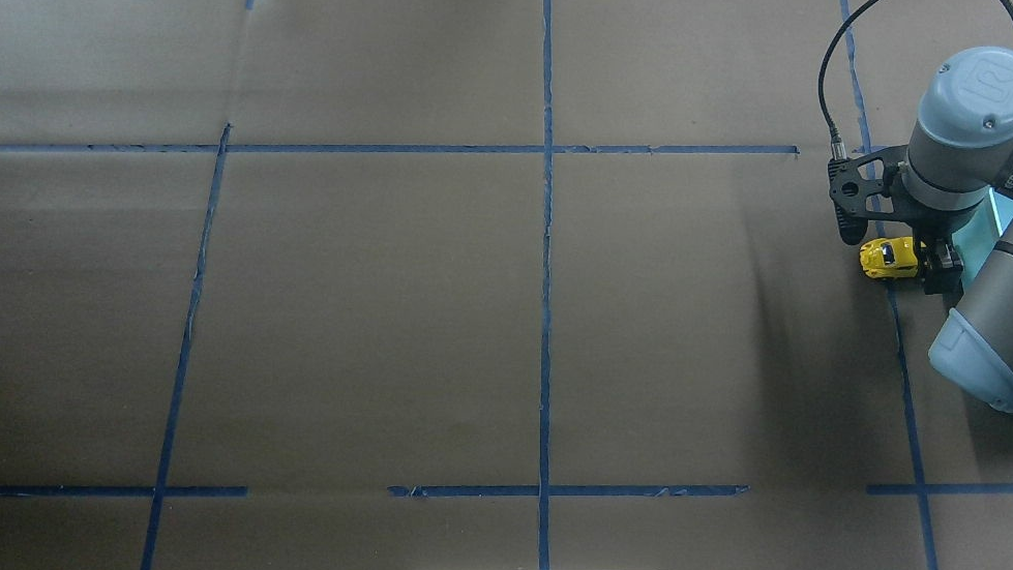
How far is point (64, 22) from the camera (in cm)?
95.7
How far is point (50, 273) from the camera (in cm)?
82.9
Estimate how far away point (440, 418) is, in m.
0.78
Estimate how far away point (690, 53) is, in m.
0.95
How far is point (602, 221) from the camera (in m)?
0.86
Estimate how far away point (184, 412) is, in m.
0.78
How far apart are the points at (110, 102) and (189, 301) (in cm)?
30.1
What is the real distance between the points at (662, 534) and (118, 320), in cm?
64.6
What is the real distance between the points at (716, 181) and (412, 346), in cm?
41.2
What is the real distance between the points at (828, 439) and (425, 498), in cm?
43.3
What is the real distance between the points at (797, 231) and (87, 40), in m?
0.94
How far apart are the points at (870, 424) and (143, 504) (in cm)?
77.0
